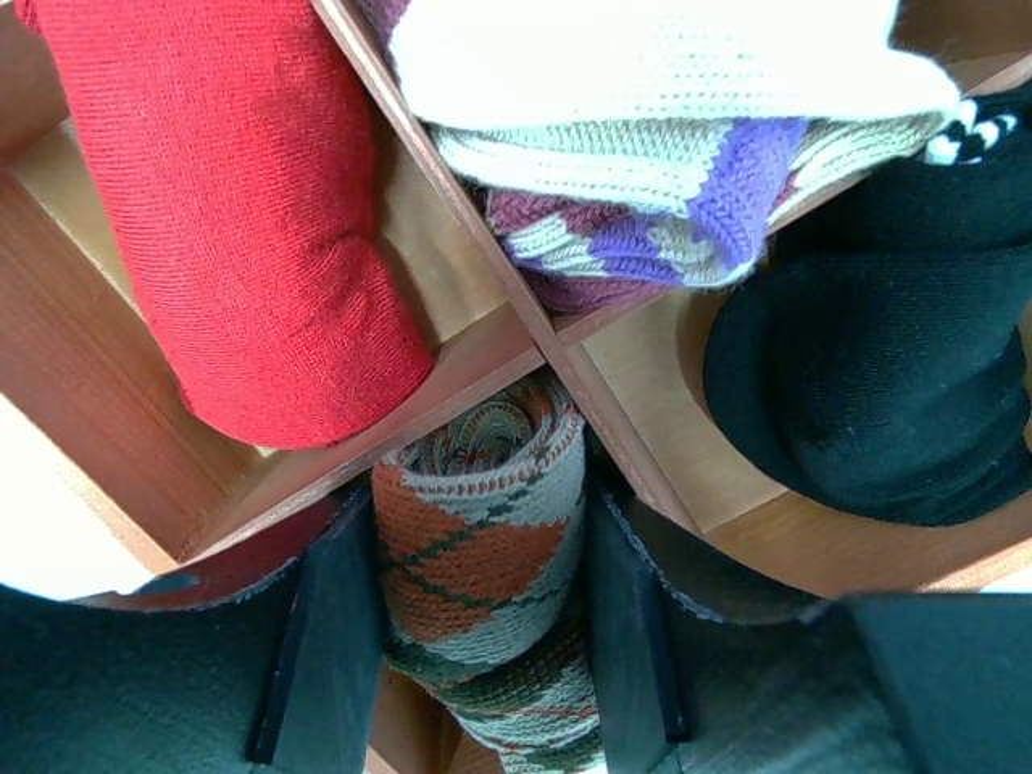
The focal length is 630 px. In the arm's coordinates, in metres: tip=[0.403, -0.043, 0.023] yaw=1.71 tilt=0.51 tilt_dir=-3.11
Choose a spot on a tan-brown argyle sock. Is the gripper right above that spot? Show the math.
Tan-brown argyle sock: pixel (481, 549)
Where the gripper would land: (488, 466)
Offset right in the picture ≈ -0.002 m
Offset up in the picture ≈ 0.007 m (measured parallel to the ground, though from here the point appears below the landing spot)
Picture right, in the arm's axes = (cos(yaw), sin(yaw)) = (cos(1.71), sin(1.71)) = (-0.139, 0.990)
Picture up, in the arm's axes = (-sin(yaw), cos(yaw)) = (-0.990, -0.139)
Move = offset right × picture right + offset up × picture up = -0.002 × (-0.139, 0.990) + 0.007 × (-0.990, -0.139) = (-0.007, -0.003) m
Goal = tip + move = (0.403, -0.043) + (-0.007, -0.003) = (0.396, -0.046) m
Distance to move = √((-0.007)² + (-0.003)²) = 0.008 m
Lined up (within 0.02 m)? 0.008 < 0.02, so yes
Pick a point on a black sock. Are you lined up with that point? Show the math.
Black sock: pixel (871, 371)
Where the gripper would land: (488, 466)
Offset right in the picture ≈ 0.064 m
Offset up in the picture ≈ 0.036 m
Picture right, in the arm's axes = (cos(yaw), sin(yaw)) = (cos(1.71), sin(1.71)) = (-0.139, 0.990)
Picture up, in the arm's axes = (-sin(yaw), cos(yaw)) = (-0.990, -0.139)
Move = offset right × picture right + offset up × picture up = 0.064 × (-0.139, 0.990) + 0.036 × (-0.990, -0.139) = (-0.045, 0.058) m
Goal = tip + move = (0.403, -0.043) + (-0.045, 0.058) = (0.358, 0.015) m
Distance to move = √((-0.045)² + 0.058²) = 0.073 m
Lined up (within 0.02 m)? 0.073 ≥ 0.02, so no
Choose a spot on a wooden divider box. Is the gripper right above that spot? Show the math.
Wooden divider box: pixel (129, 436)
Where the gripper would land: (488, 466)
Offset right in the picture ≈ -0.074 m
Offset up in the picture ≈ 0.014 m
Picture right, in the arm's axes = (cos(yaw), sin(yaw)) = (cos(1.71), sin(1.71)) = (-0.139, 0.990)
Picture up, in the arm's axes = (-sin(yaw), cos(yaw)) = (-0.990, -0.139)
Move = offset right × picture right + offset up × picture up = -0.074 × (-0.139, 0.990) + 0.014 × (-0.990, -0.139) = (-0.004, -0.075) m
Goal = tip + move = (0.403, -0.043) + (-0.004, -0.075) = (0.399, -0.118) m
Distance to move = √((-0.004)² + (-0.075)²) = 0.075 m
Lined up (within 0.02 m)? 0.075 ≥ 0.02, so no
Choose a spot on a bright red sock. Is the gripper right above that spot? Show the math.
Bright red sock: pixel (242, 210)
Where the gripper would land: (488, 466)
Offset right in the picture ≈ -0.038 m
Offset up in the picture ≈ 0.061 m
Picture right, in the arm's axes = (cos(yaw), sin(yaw)) = (cos(1.71), sin(1.71)) = (-0.139, 0.990)
Picture up, in the arm's axes = (-sin(yaw), cos(yaw)) = (-0.990, -0.139)
Move = offset right × picture right + offset up × picture up = -0.038 × (-0.139, 0.990) + 0.061 × (-0.990, -0.139) = (-0.055, -0.046) m
Goal = tip + move = (0.403, -0.043) + (-0.055, -0.046) = (0.348, -0.089) m
Distance to move = √((-0.055)² + (-0.046)²) = 0.072 m
Lined up (within 0.02 m)? 0.072 ≥ 0.02, so no
